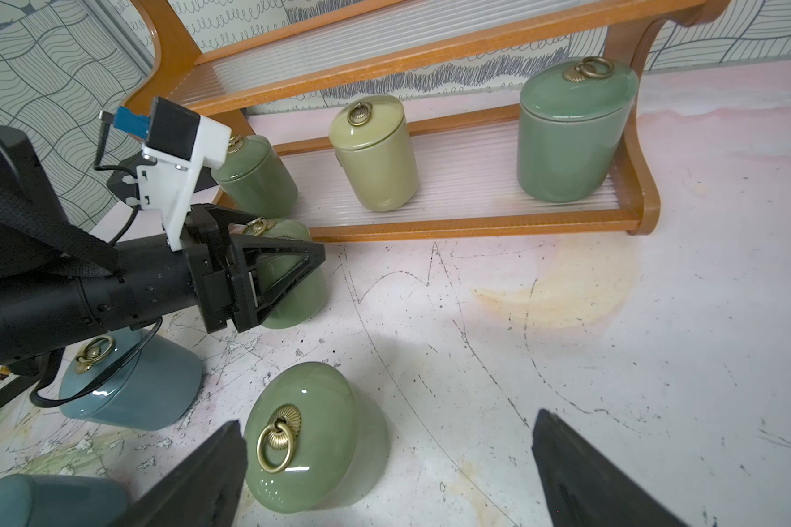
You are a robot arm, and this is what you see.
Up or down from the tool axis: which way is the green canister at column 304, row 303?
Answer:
The gripper should go down.
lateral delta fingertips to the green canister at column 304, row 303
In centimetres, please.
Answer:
Should be 8.0 centimetres left.
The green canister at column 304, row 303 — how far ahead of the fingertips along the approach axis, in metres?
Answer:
About 0.176 metres.
